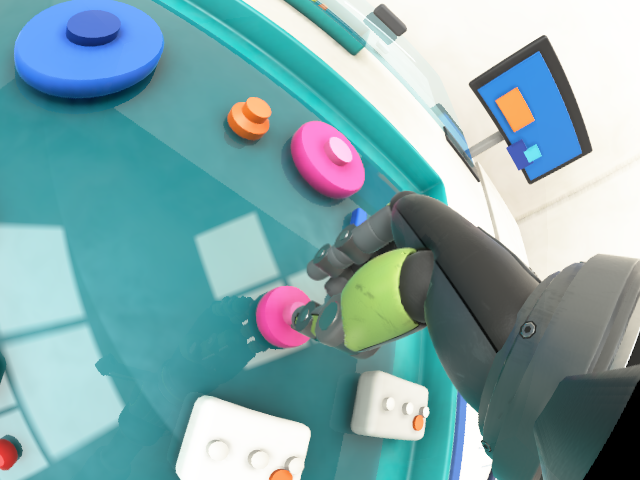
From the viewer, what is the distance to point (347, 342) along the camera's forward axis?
0.349 ft

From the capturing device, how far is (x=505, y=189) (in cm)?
186.1

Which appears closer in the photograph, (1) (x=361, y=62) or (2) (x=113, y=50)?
(2) (x=113, y=50)

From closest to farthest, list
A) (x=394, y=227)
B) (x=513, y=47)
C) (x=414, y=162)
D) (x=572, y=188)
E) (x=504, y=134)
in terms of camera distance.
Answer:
(x=394, y=227) < (x=414, y=162) < (x=504, y=134) < (x=513, y=47) < (x=572, y=188)

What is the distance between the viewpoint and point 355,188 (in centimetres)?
32.1

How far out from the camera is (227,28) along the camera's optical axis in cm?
33.4

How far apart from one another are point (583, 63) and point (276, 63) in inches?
74.76

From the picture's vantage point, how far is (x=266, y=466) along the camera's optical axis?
0.136 m

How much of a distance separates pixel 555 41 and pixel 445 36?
68.3 cm

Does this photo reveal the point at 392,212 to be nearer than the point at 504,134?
Yes

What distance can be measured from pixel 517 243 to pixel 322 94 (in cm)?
120.3

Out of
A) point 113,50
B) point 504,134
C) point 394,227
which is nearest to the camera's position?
point 394,227

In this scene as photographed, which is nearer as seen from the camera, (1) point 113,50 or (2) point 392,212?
(2) point 392,212

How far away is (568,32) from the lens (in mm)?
881

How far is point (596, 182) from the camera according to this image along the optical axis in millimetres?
1501

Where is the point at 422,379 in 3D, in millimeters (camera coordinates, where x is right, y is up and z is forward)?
(125, -170, 310)

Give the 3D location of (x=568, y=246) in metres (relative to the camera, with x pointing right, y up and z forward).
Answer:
(1.793, -0.047, 1.551)

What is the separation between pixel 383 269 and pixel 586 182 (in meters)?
2.567

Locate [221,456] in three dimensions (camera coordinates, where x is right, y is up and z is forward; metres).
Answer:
(-0.053, -0.116, 0.118)

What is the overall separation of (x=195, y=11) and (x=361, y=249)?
425mm

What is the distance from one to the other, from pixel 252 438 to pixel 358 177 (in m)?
0.285

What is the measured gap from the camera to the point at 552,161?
0.798m

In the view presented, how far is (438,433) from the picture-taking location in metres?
0.250
